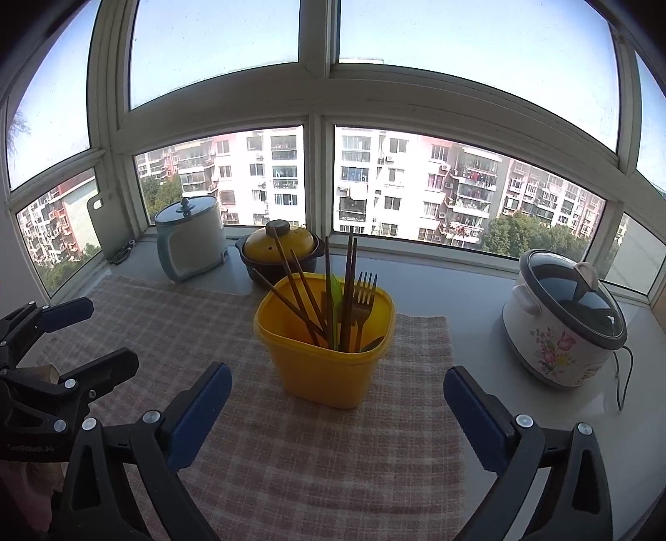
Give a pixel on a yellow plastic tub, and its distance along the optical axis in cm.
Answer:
(329,366), 24.0 cm

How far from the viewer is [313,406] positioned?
1.056 feet

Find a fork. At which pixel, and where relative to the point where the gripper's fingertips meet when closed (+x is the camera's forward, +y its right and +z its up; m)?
(364,298), offset (0.172, 0.034, 0.026)

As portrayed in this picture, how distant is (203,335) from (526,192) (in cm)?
80.6

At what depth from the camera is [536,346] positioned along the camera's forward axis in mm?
310

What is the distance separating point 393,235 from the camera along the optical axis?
2.132 ft

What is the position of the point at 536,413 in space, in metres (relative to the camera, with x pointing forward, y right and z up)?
(0.279, 0.324, -0.199)

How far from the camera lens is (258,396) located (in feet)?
1.082

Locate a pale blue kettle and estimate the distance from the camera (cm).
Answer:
(192, 237), 49.5 cm

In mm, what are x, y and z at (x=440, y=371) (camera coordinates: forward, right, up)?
(362, 164, -127)

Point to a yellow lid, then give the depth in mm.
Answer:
[297,243], 489 mm

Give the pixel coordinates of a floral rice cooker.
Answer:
(562, 321)

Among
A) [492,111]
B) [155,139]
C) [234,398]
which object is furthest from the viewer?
[155,139]

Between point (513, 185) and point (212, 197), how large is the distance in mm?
761

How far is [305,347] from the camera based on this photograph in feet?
0.758

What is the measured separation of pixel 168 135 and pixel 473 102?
0.740m

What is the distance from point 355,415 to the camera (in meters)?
0.312

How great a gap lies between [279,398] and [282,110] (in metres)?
0.543

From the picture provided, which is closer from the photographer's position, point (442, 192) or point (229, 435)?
point (229, 435)

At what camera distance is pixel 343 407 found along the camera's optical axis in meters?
0.313

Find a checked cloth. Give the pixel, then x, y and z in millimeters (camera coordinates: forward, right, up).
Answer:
[291,450], at (270, -54, -199)

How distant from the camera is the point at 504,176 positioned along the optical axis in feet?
1.582

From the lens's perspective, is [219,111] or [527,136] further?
[219,111]
